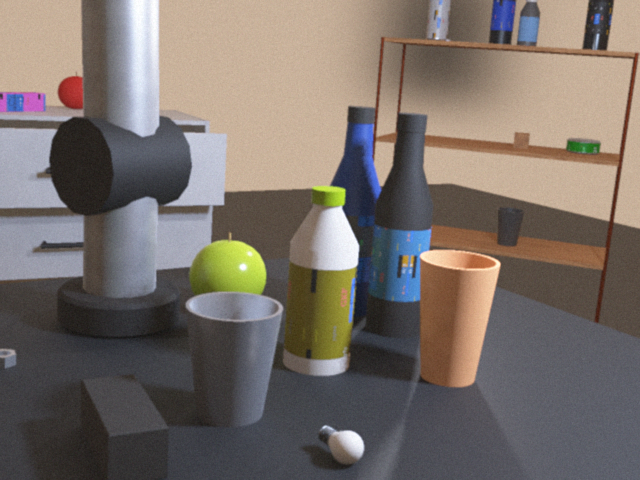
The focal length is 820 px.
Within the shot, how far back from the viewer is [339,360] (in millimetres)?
749

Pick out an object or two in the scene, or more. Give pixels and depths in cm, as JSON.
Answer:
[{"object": "bottle", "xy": [400, 236], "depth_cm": 83.7}]

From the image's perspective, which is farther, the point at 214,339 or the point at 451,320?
the point at 451,320

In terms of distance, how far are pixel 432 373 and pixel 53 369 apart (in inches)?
13.20

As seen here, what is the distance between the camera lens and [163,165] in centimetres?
80.3

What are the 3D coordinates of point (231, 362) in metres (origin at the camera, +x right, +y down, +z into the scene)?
(-0.066, 0.091, 0.611)

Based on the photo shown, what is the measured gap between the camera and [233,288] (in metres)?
0.87

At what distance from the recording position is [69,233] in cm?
169.2

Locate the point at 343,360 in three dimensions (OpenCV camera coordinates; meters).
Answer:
(0.022, 0.111, 0.754)

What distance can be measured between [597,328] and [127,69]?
0.59 meters

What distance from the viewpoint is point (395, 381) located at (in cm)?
74.3

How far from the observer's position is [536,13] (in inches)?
82.90

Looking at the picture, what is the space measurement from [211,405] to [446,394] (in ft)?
0.71

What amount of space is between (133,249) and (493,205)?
5455 mm

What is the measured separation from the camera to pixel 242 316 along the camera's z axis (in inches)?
26.44

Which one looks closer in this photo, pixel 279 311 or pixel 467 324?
pixel 279 311

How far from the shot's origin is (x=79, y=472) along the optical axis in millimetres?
549
